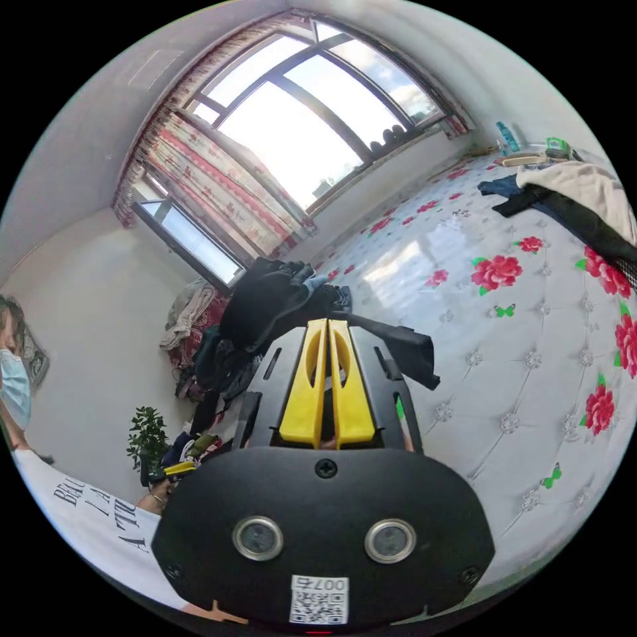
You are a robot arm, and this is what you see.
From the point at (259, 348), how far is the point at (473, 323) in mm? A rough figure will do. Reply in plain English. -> Between the point at (259, 348) and the point at (473, 323), the distance is 759 mm.
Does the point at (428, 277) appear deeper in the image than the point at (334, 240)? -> No
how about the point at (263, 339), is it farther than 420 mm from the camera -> Yes
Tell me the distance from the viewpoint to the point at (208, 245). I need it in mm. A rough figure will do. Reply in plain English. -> The range from the camera to the point at (208, 245) is 1973 mm.
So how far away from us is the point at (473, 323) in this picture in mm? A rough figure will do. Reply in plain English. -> The distance from the camera to the point at (473, 323) is 363 mm.
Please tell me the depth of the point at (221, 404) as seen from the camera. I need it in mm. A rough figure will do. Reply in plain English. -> Seen from the camera, the point at (221, 404) lies at a depth of 1160 mm.
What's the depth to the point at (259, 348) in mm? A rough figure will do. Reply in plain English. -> From where the picture was taken, the point at (259, 348) is about 767 mm away.
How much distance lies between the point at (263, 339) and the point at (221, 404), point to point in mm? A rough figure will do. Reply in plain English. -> Measured in 3D, the distance from the point at (263, 339) to the point at (221, 404) is 821 mm.
